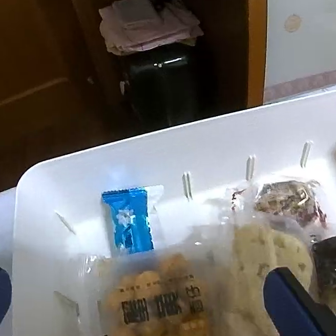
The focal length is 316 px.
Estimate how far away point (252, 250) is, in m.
0.19
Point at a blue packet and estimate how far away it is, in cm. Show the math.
Position in the image: (131, 224)
Edge pixels: (111, 223), (148, 219)
Size in the image = √((148 − 111)² + (223 − 219)²) = 37 px
Real size ≈ 3.1 cm
Distance = focal length × real size ÷ size in the image = 316 × 3.1 ÷ 37 = 26.5 cm
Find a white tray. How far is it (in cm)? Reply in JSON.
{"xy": [54, 194], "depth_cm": 25.1}
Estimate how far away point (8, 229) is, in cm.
31.4
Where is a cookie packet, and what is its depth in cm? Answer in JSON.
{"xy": [162, 312], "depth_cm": 19.2}
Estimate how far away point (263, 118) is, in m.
0.23
